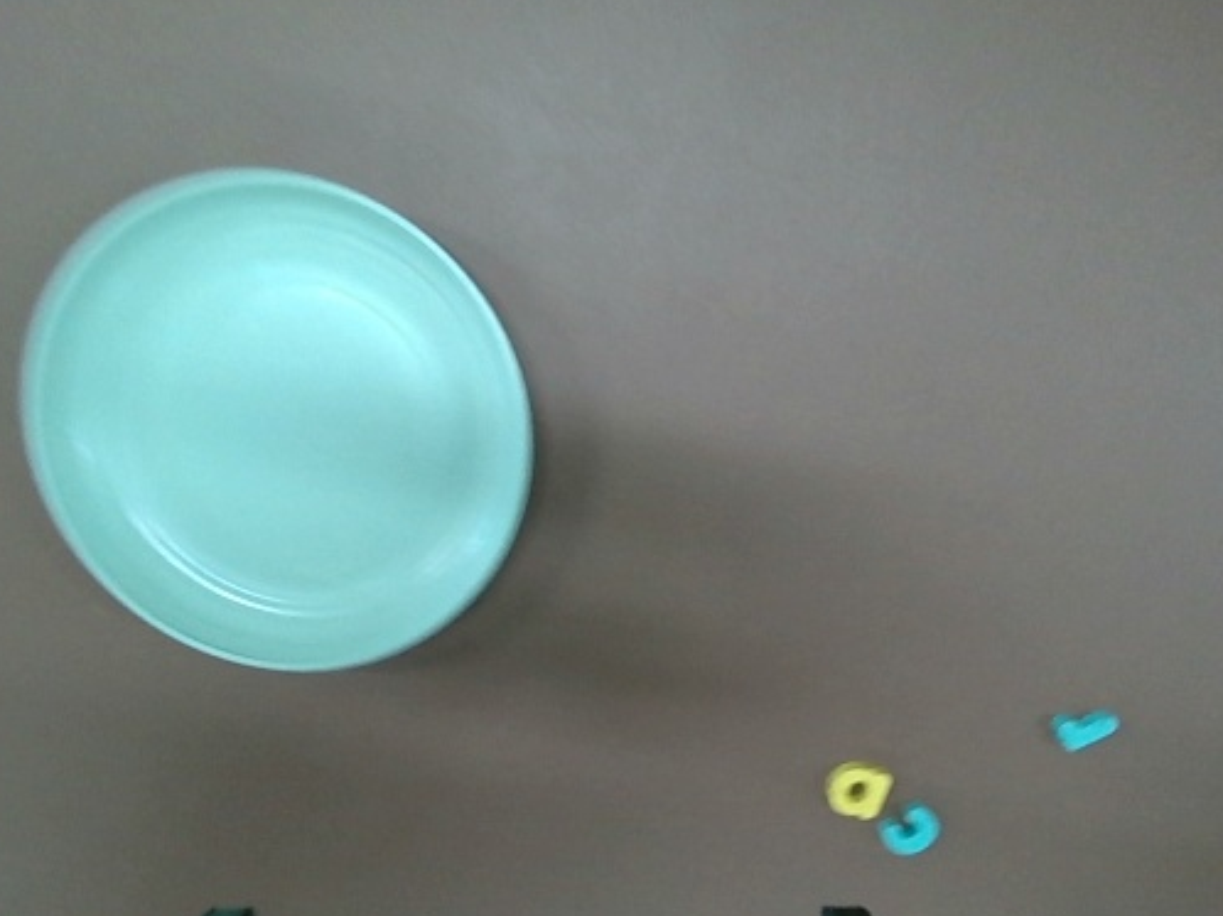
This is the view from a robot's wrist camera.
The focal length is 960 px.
the green plate distance from viewpoint: 392 mm.
the green plate - width: 203 mm.
